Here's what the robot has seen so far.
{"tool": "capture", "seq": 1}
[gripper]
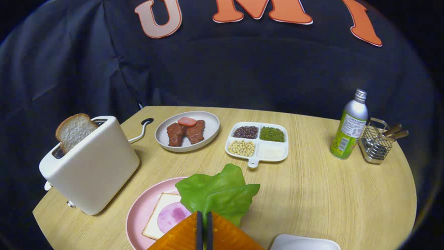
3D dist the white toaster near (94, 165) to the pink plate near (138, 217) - 5.8 in
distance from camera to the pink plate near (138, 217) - 9.0 in
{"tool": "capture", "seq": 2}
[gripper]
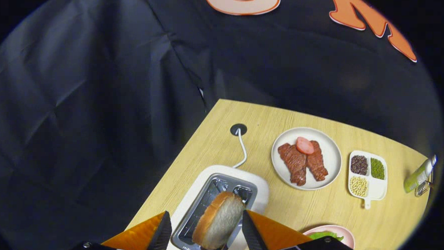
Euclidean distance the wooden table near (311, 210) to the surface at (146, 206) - 17.7 in
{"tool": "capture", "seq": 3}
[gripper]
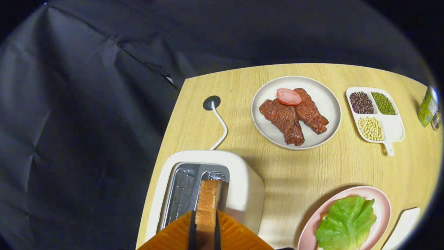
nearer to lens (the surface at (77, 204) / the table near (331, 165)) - The table near (331, 165)
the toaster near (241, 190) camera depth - 5.7 in
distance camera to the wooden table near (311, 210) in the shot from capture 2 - 11.6 in
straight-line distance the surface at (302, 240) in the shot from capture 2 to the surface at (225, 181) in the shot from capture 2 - 6.9 in
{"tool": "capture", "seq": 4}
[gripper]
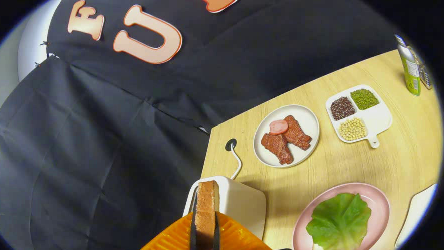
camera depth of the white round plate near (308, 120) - 15.8 in
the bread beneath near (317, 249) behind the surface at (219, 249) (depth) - 3.8 in
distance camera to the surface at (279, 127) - 17.2 in
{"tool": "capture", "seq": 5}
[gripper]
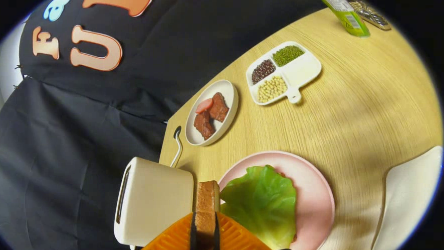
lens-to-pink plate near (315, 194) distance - 5.8 in
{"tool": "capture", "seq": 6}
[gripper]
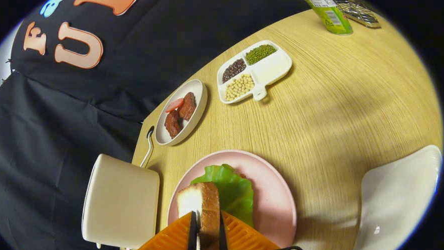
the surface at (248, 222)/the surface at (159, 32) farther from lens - The surface at (159, 32)
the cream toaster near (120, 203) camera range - 8.9 in
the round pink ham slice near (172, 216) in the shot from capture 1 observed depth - 8.9 in
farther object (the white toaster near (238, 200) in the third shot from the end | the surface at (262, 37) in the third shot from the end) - The surface at (262, 37) in the third shot from the end
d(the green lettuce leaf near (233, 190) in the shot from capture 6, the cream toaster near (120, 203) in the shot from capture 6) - 8.7 in
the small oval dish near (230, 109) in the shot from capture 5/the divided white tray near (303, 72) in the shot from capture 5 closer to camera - The divided white tray
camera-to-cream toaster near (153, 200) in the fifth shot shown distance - 10.1 in
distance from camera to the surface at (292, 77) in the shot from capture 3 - 14.5 in
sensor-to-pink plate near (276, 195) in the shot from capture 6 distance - 5.8 in
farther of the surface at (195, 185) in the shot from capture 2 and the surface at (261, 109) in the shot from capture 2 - The surface at (261, 109) in the shot from capture 2
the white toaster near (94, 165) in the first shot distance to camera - 9.4 in
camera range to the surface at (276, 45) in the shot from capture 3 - 18.9 in
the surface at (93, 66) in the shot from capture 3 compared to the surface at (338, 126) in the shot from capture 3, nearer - The surface at (338, 126) in the shot from capture 3
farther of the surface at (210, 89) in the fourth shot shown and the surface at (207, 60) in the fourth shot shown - The surface at (210, 89) in the fourth shot shown
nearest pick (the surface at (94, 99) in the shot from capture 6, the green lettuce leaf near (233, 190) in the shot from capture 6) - The green lettuce leaf near (233, 190) in the shot from capture 6
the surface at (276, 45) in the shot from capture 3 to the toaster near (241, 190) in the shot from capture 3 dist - 21.4 in
